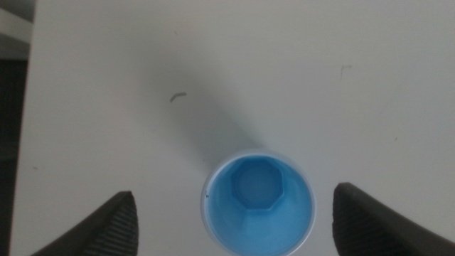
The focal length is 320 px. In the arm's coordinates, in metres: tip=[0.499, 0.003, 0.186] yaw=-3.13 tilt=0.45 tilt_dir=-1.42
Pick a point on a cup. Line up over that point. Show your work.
Cup: at (258, 203)
Going straight down, the gripper lands at: (248, 172)
Error right in the image ≈ 0.008 m
Error up in the image ≈ -0.026 m
Image right, in the arm's axes = (cos(yaw), sin(yaw)) = (cos(-3.13), sin(-3.13)) = (-1.000, -0.012)
Image up, in the arm's axes = (-sin(yaw), cos(yaw)) = (0.012, -1.000)
Move = error right × image right + error up × image up = 0.008 × (-1.000, -0.012) + (-0.026) × (0.012, -1.000) = (-0.008, 0.026) m
Goal = tip + move = (0.499, 0.003) + (-0.008, 0.026) = (0.491, 0.029) m
Length of the move = √((-0.008)² + 0.026²) = 0.027 m
Lined up to begin with (within 0.02 m)? 0.027 ≥ 0.02, so no
